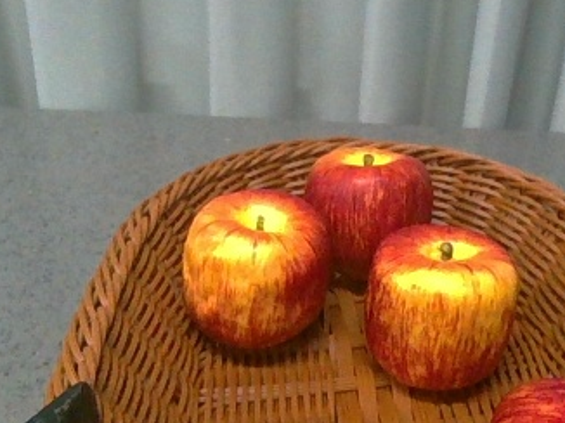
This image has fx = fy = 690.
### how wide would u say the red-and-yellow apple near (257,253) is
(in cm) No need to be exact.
Best guess: 6 cm.

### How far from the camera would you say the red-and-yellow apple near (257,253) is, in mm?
It's about 292 mm away.

